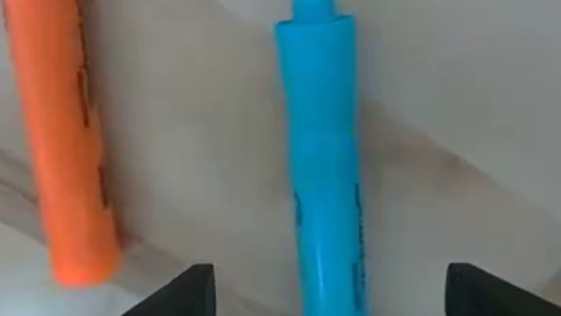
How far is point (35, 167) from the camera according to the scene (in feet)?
0.440

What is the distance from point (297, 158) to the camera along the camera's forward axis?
0.420 feet

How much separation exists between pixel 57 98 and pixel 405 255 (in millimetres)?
98

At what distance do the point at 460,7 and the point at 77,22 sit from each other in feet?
0.292

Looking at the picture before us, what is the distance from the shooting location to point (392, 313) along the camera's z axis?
0.155 meters

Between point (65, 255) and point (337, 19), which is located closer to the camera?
point (337, 19)

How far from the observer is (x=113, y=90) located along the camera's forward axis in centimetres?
14.2

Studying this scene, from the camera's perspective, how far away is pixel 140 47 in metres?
0.137

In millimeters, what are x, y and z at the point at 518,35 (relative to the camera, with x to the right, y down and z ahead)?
(55, -28, 126)

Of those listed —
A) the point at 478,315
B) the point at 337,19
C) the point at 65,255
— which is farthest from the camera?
the point at 65,255

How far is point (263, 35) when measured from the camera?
0.436 feet

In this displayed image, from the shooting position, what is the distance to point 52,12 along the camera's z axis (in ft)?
0.402

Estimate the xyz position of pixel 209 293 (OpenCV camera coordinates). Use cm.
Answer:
(-1.3, 2.5, 9.7)

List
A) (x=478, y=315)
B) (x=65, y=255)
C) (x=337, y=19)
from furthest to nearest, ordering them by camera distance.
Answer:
(x=65, y=255), (x=337, y=19), (x=478, y=315)

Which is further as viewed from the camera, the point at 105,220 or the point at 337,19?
the point at 105,220

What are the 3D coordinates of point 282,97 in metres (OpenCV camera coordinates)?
(0.001, -0.015, 0.137)

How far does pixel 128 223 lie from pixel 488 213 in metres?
0.100

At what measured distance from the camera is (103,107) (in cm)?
14.3

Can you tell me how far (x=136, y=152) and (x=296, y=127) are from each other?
1.88 inches

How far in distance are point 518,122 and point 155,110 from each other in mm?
92

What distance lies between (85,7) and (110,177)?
4.5 centimetres

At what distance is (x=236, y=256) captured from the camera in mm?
154

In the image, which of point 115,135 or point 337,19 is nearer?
point 337,19
